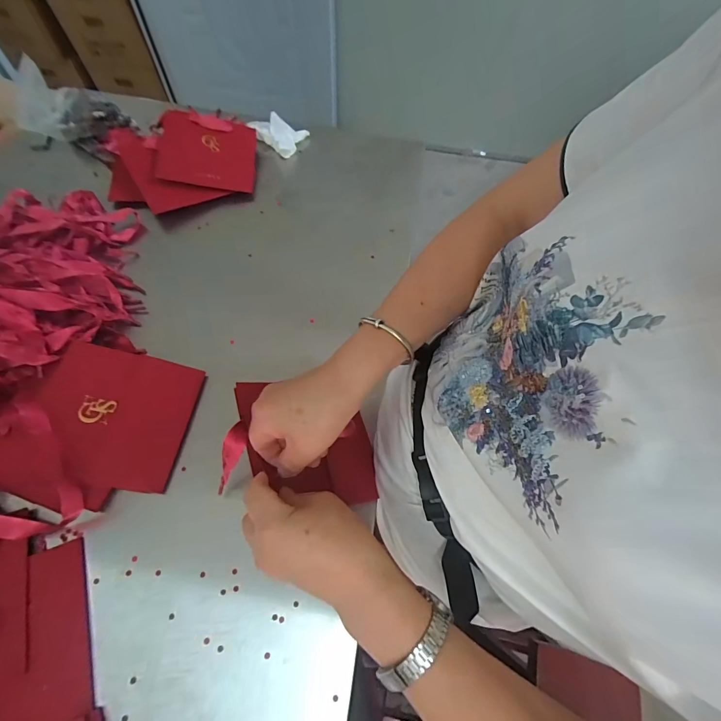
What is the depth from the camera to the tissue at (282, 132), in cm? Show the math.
Edge pixels: (248, 122), (292, 156)
Actual size parallel to the image plane ≈ 10.0 cm
Size in pixels = √((292 − 248)² + (156 − 122)²) = 56 px
Focal length ≈ 360 px
Depth = focal length × actual size ÷ size in pixels = 360 × 10.0 ÷ 56 = 64.3 cm
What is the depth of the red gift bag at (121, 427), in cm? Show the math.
Edge pixels: (38, 393), (185, 436)
Actual size parallel to the image plane ≈ 16.6 cm
Size in pixels = √((185 − 38)² + (436 − 393)²) = 153 px
Depth = focal length × actual size ÷ size in pixels = 360 × 16.6 ÷ 153 = 39.1 cm
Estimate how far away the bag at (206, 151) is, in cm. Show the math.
Edge pixels: (157, 142), (256, 160)
Actual size parallel to the image plane ≈ 16.6 cm
Size in pixels = √((256 − 157)² + (160 − 142)²) = 101 px
Depth = focal length × actual size ÷ size in pixels = 360 × 16.6 ÷ 101 = 59.2 cm
